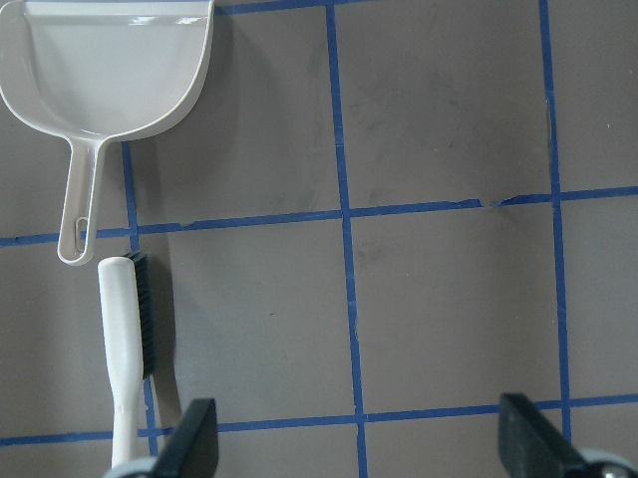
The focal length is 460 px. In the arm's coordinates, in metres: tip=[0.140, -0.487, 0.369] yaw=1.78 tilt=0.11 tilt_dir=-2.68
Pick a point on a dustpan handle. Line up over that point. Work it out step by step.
Dustpan handle: pixel (76, 246)
Where the gripper would land: (342, 293)
Gap right in the picture ≈ -0.266 m
Gap up in the picture ≈ 0.058 m
Picture right, in the arm's axes = (cos(yaw), sin(yaw)) = (cos(1.78), sin(1.78)) = (-0.208, 0.978)
Picture up, in the arm's axes = (-sin(yaw), cos(yaw)) = (-0.978, -0.208)
Move = gap right × picture right + gap up × picture up = -0.266 × (-0.208, 0.978) + 0.058 × (-0.978, -0.208) = (-0.001, -0.272) m
Target = tip + move = (0.140, -0.487) + (-0.001, -0.272) = (0.139, -0.759) m
Distance to move = √((-0.001)² + (-0.272)²) = 0.272 m
Lined up before the move (within 0.02 m)? 0.272 ≥ 0.02, so no
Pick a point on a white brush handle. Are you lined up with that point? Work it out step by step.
White brush handle: pixel (116, 271)
Where the gripper would land: (342, 293)
Gap right in the picture ≈ -0.233 m
Gap up in the picture ≈ 0.032 m
Picture right, in the arm's axes = (cos(yaw), sin(yaw)) = (cos(1.78), sin(1.78)) = (-0.208, 0.978)
Picture up, in the arm's axes = (-sin(yaw), cos(yaw)) = (-0.978, -0.208)
Move = gap right × picture right + gap up × picture up = -0.233 × (-0.208, 0.978) + 0.032 × (-0.978, -0.208) = (0.017, -0.235) m
Target = tip + move = (0.140, -0.487) + (0.017, -0.235) = (0.157, -0.722) m
Distance to move = √(0.017² + (-0.235)²) = 0.236 m
Lined up (within 0.02 m)? 0.236 ≥ 0.02, so no
